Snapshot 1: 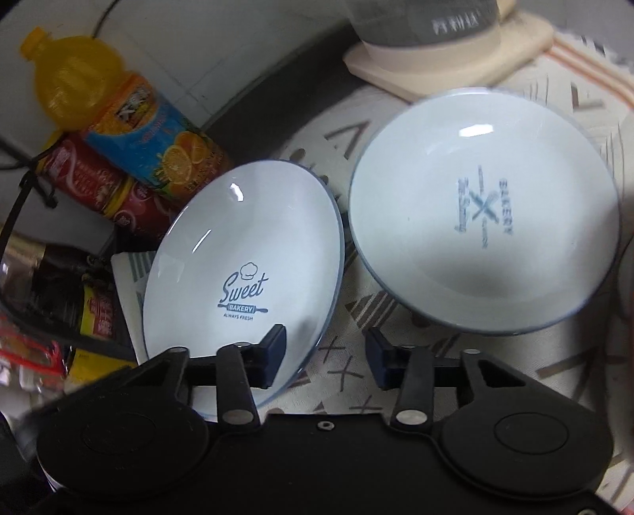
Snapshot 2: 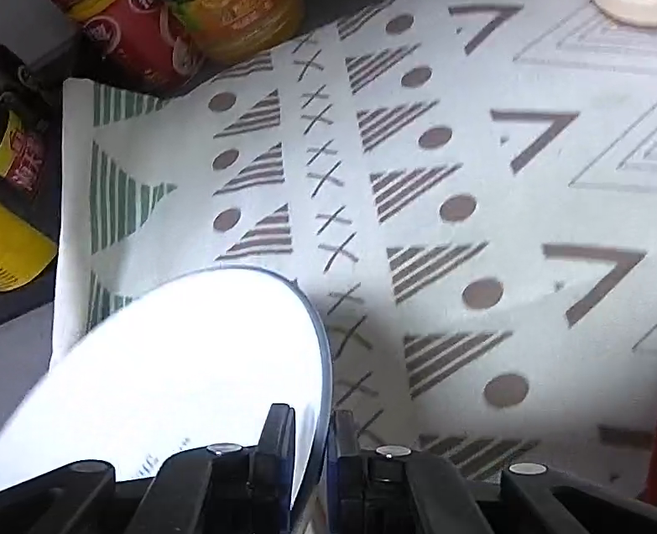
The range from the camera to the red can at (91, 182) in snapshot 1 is 0.211 m.
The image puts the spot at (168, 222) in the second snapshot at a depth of 0.348 m.
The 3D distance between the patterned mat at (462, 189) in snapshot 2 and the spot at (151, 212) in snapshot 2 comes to 0.184 m.
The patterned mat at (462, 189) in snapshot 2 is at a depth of 0.277 m.
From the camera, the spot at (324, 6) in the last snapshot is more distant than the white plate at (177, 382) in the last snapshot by 0.192 m.
